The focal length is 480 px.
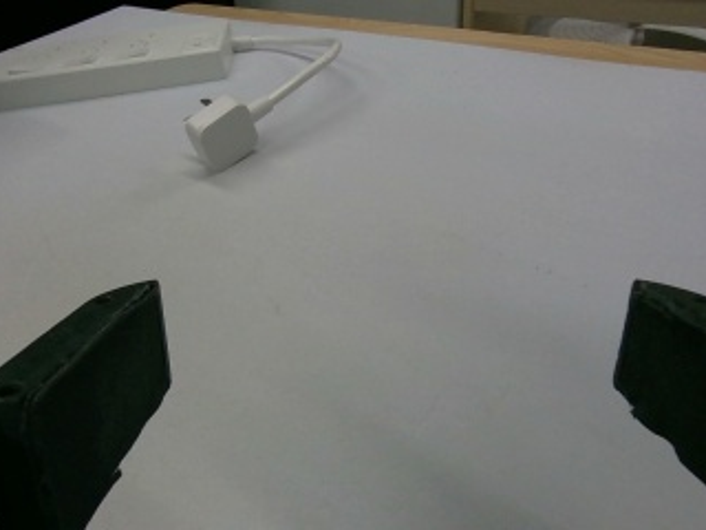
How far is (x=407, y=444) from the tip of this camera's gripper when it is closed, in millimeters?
67

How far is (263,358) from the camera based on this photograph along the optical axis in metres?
0.185

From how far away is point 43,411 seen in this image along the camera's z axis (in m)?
0.060

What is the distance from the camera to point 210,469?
6.08 inches

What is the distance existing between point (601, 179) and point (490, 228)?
2.79 inches

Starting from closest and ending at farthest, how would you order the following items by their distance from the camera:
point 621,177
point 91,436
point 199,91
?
point 91,436, point 621,177, point 199,91

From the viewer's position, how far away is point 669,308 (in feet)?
0.263

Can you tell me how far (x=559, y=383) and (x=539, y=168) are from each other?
13.7 cm

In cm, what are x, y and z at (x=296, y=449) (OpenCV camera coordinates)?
(-1.8, 6.0, 15.7)

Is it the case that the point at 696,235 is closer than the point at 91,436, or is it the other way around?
the point at 91,436

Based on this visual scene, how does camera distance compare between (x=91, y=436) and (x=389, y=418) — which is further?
(x=389, y=418)

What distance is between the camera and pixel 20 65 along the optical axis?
1.341 feet

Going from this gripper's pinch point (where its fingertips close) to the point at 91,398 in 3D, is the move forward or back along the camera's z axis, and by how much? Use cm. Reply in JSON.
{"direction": "back", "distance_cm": 4.3}

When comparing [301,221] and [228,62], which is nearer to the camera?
[301,221]

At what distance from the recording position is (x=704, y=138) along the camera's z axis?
0.873 feet

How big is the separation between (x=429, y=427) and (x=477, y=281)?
71 millimetres

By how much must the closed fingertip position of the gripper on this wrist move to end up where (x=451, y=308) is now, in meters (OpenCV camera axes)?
(0.032, 0.011, 0.083)

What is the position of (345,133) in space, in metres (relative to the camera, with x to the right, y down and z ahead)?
(-0.005, -0.085, 0.311)

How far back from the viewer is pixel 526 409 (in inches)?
6.27

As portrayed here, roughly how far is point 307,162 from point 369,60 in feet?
0.518

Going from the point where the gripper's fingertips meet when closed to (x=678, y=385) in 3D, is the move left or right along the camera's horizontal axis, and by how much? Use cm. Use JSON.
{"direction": "right", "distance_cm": 4.7}

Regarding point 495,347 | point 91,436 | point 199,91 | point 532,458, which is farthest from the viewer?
point 199,91

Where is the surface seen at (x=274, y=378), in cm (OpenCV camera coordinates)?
(-2.9, 4.2, 17.8)

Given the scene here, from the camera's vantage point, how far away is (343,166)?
0.282 metres

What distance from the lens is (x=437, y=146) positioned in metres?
0.288

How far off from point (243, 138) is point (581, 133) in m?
0.201

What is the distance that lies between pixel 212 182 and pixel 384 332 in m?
0.154
